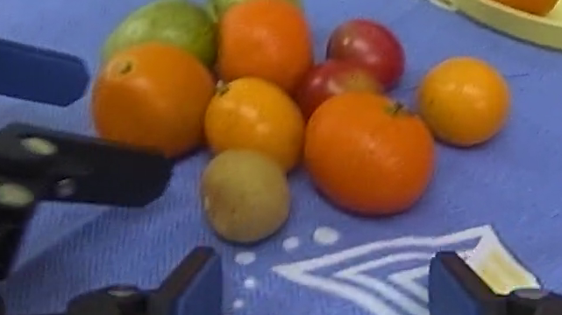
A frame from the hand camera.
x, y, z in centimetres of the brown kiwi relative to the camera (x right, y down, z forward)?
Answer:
[-2.0, 2.6, 18.1]
